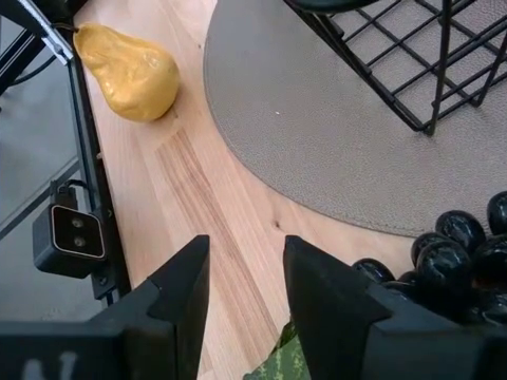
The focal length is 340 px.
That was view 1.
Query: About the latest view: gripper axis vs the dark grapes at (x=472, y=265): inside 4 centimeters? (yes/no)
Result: no
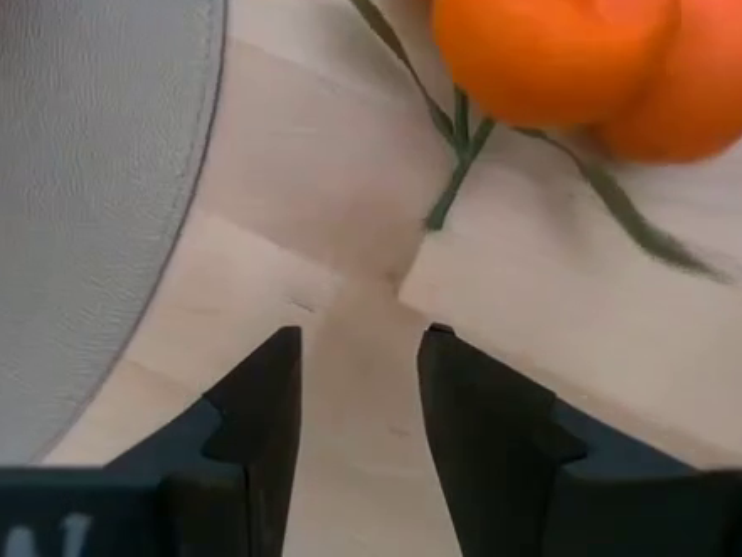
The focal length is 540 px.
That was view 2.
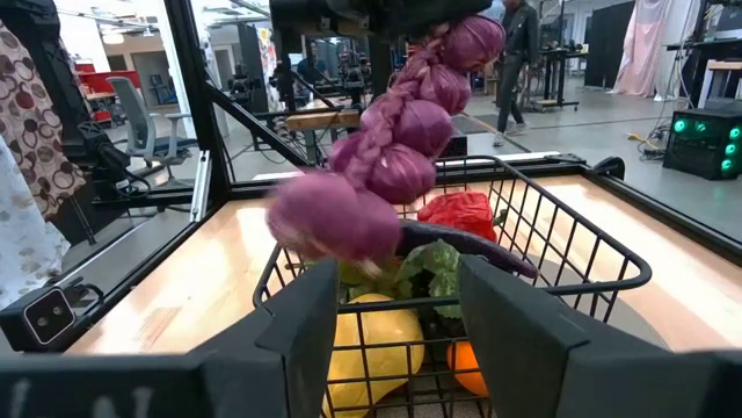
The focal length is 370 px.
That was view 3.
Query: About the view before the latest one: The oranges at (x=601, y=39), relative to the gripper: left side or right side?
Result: right
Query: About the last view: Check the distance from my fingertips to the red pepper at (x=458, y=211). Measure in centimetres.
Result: 27.8 centimeters
